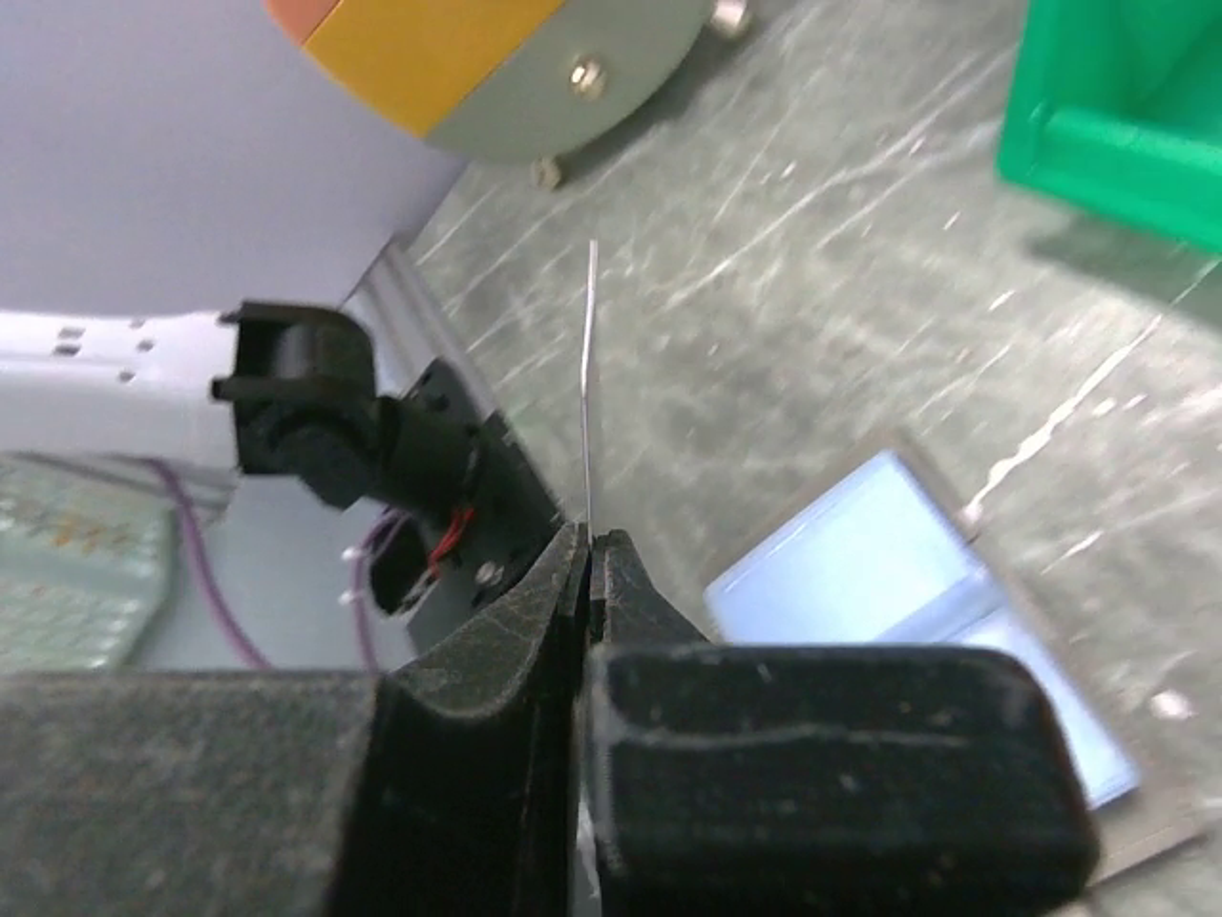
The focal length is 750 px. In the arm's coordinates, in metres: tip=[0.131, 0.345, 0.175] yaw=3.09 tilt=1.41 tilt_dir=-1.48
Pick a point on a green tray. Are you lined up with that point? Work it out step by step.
Green tray: pixel (1079, 104)
Spot straight below the gripper: (919, 667)
Offset right in the image ≈ 0.100 m
Offset up in the image ≈ 0.175 m
Image right, in the arm's axes = (cos(yaw), sin(yaw)) = (cos(3.09), sin(3.09)) = (-0.999, 0.052)
Image up, in the arm's axes = (-sin(yaw), cos(yaw)) = (-0.052, -0.999)
Move = offset right · image right + offset up · image up = 0.100 · (-0.999, 0.052) + 0.175 · (-0.052, -0.999) = (-0.109, -0.170) m
Goal = tip + move = (0.131, 0.345) + (-0.109, -0.170) = (0.022, 0.175) m
Length of the move = √((-0.109)² + (-0.170)²) = 0.202 m
Lined up (within 0.02 m)? 0.202 ≥ 0.02, so no
